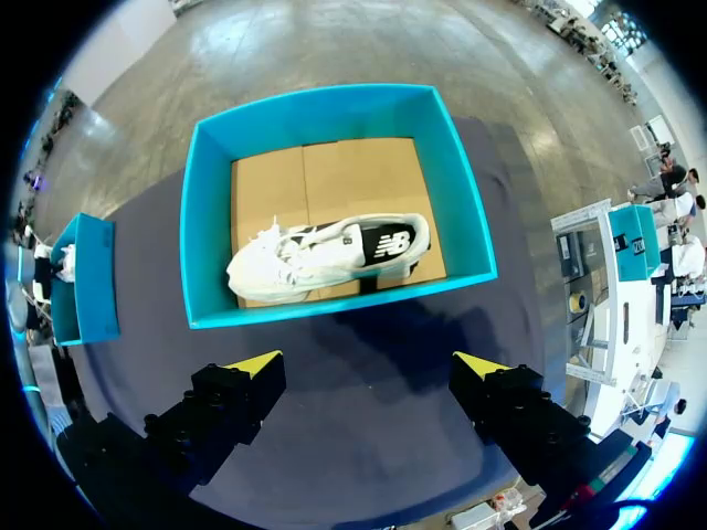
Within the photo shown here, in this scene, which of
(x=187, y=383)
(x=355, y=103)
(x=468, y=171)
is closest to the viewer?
(x=468, y=171)

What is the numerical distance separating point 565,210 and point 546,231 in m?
1.53

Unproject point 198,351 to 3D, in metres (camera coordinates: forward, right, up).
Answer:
(0.329, -0.318, -0.150)

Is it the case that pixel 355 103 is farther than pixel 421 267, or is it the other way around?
pixel 421 267

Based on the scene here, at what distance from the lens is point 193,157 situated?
0.739 feet

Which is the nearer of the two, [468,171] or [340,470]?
[468,171]

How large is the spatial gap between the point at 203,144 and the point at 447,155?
366 millimetres

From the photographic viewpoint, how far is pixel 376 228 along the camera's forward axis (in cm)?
32.0

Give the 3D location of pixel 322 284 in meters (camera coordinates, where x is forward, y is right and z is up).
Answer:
(0.277, -0.057, -0.015)

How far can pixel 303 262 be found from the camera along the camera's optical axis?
0.874ft

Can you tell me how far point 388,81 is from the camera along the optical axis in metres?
1.27

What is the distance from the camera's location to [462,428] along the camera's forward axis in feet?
1.21

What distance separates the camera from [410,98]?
0.29 meters

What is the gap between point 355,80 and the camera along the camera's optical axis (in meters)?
1.25

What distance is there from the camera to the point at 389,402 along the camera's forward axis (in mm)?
359

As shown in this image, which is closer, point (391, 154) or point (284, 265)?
point (284, 265)

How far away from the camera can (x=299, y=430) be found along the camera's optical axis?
33.8 centimetres

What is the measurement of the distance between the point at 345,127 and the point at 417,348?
1.299 feet

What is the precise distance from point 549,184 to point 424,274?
5.851ft

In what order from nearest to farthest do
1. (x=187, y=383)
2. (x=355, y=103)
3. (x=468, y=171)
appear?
1. (x=468, y=171)
2. (x=355, y=103)
3. (x=187, y=383)

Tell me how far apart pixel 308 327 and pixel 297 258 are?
135mm

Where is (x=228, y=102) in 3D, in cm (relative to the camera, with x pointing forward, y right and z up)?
(116.2, -106.6, 128.2)

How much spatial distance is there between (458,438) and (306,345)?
1.209 feet
